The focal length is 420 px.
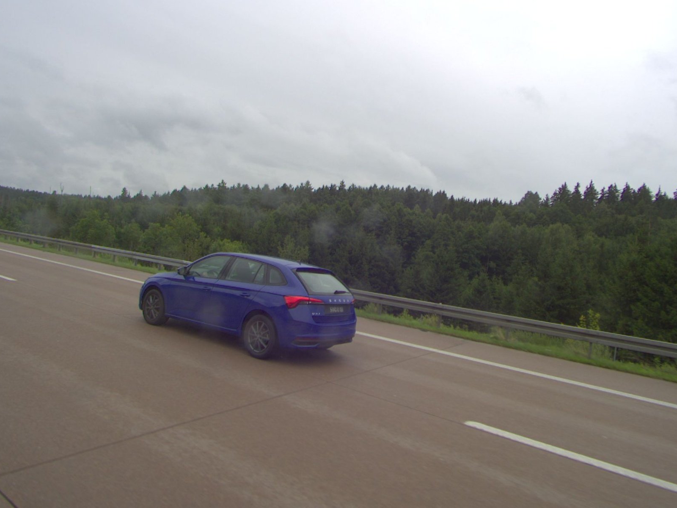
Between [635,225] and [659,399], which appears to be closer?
[659,399]

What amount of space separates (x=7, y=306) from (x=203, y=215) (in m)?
75.9

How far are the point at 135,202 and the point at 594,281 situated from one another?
81028 mm

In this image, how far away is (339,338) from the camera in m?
5.44

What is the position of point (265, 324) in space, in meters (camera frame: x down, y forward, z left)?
(0.98, 6.06, 1.06)

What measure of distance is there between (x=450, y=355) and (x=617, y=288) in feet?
131

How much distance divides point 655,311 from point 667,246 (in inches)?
228

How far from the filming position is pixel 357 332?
206 inches

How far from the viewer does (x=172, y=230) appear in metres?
66.1

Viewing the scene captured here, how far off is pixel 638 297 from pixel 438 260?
24399 mm

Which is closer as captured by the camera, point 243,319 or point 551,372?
point 243,319

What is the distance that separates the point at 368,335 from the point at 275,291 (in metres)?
1.63

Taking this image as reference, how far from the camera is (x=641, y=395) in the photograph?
22.7 feet

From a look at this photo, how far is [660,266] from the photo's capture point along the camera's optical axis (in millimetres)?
38487

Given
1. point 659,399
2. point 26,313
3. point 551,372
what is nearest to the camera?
point 659,399

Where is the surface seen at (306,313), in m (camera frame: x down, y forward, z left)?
(0.78, 5.65, 0.43)

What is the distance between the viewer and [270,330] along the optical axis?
236 inches

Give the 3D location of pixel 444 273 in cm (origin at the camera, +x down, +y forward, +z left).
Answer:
(272, 5910, -1517)

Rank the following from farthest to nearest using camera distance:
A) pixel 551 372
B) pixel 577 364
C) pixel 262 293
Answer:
1. pixel 577 364
2. pixel 551 372
3. pixel 262 293

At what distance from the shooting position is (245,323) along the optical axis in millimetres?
6291

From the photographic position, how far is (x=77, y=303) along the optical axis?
8.82m

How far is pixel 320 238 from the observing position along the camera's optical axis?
6472 cm
